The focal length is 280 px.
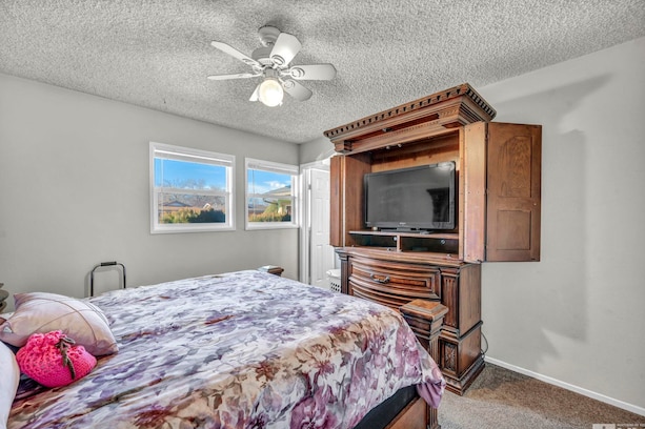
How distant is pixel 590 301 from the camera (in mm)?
2085

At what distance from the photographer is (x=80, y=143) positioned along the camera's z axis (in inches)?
105

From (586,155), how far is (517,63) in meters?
0.89

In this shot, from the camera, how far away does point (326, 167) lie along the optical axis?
15.3 ft

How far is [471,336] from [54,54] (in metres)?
4.01

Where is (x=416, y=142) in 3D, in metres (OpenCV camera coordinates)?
(0.98, -0.76, 2.92)

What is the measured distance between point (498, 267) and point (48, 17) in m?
3.80

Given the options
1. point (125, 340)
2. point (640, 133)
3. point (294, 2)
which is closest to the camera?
point (125, 340)

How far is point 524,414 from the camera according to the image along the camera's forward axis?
1870 millimetres

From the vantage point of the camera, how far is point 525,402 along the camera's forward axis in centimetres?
201

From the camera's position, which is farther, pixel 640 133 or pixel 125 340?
pixel 640 133

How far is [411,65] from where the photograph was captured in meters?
2.27

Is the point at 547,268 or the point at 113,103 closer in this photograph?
the point at 547,268

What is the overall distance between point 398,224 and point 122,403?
8.04ft

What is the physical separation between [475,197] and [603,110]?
3.62ft

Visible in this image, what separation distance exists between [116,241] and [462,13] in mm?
3569

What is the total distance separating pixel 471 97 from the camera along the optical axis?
2108 millimetres

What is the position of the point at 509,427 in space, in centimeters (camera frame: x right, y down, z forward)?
(120, 136, 176)

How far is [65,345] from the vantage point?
903 mm

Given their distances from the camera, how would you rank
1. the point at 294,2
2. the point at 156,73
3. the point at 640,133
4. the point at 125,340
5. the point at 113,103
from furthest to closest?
the point at 113,103, the point at 156,73, the point at 640,133, the point at 294,2, the point at 125,340

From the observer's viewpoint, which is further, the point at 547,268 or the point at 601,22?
the point at 547,268

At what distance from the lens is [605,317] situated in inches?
79.7

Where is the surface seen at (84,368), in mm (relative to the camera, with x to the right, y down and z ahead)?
(-790, 512, 902)
